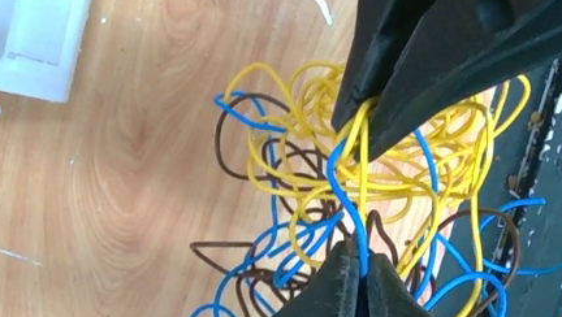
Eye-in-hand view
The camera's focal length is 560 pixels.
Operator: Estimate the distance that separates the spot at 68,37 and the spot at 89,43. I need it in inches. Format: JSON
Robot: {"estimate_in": 1.3}
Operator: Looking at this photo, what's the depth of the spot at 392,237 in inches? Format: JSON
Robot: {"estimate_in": 11.9}
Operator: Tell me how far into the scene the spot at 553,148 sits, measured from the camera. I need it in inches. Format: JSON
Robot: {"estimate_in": 12.0}
